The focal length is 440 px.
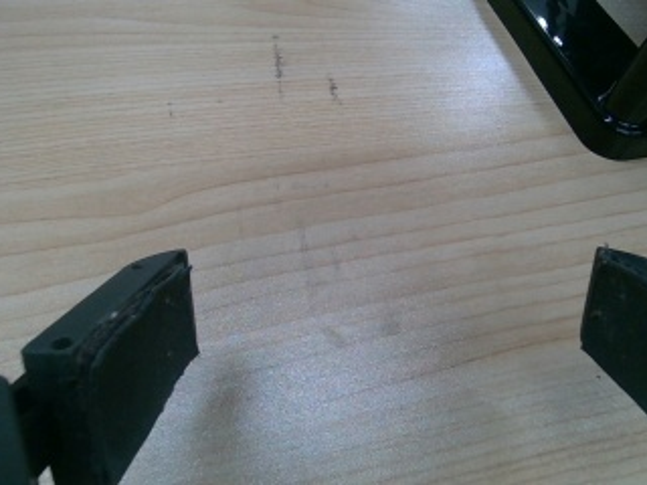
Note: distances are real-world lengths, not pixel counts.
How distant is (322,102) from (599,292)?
0.124 meters

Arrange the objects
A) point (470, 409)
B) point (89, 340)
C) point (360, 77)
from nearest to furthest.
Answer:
point (89, 340), point (470, 409), point (360, 77)

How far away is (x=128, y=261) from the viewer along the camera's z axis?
137mm

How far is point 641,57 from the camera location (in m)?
0.139

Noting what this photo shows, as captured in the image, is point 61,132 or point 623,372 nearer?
point 623,372

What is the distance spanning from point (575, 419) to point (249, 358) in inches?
3.44

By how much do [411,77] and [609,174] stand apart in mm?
85

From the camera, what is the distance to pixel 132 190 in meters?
0.151

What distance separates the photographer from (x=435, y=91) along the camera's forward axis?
7.00 inches

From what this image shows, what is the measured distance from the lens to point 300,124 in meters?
0.168

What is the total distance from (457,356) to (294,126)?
0.101m

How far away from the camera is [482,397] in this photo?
0.375 ft

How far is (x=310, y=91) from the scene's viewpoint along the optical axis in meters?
0.177

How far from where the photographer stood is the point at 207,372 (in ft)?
0.389

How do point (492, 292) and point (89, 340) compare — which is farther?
point (492, 292)

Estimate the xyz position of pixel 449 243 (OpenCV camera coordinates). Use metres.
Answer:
(0.041, 0.000, 0.140)

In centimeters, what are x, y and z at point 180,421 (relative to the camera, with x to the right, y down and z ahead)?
(-3.6, 4.5, 11.2)

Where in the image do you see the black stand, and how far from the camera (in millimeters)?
(619,112), 151 millimeters
